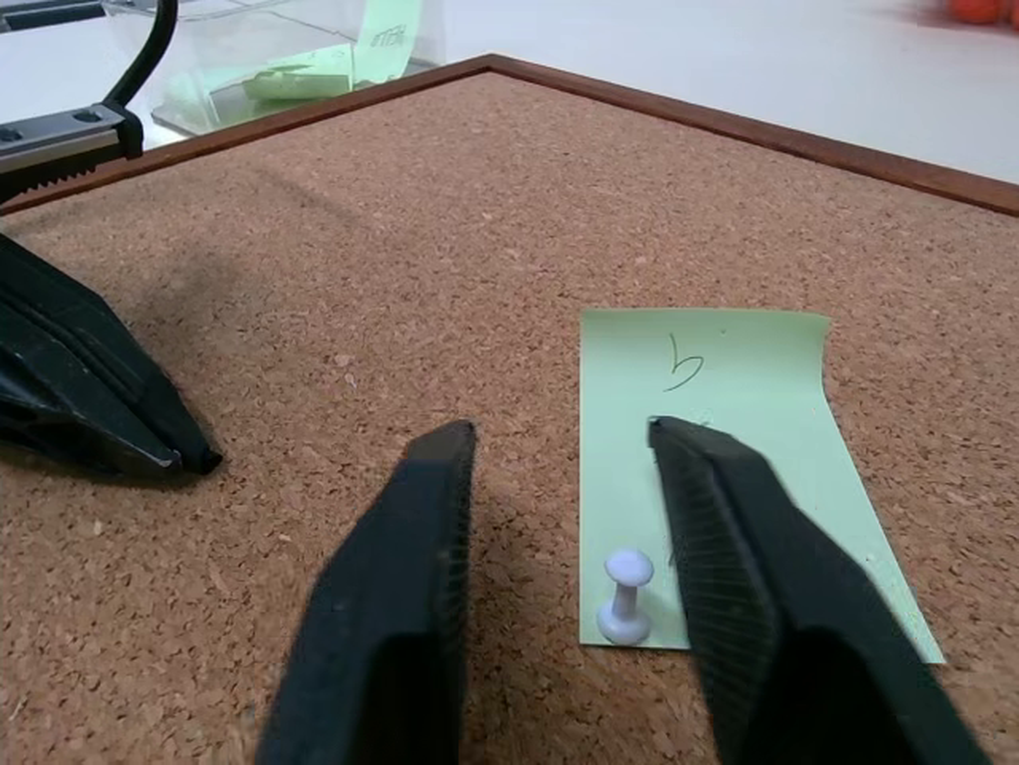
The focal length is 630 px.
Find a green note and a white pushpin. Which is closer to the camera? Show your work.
Green note: at (384, 48), depth ~ 33.5 cm
White pushpin: at (624, 625), depth ~ 9.0 cm
Depths: 9.0 < 33.5
Closer: white pushpin
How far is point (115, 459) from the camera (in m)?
0.119
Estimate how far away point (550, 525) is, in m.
0.108
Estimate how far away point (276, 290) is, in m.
0.170
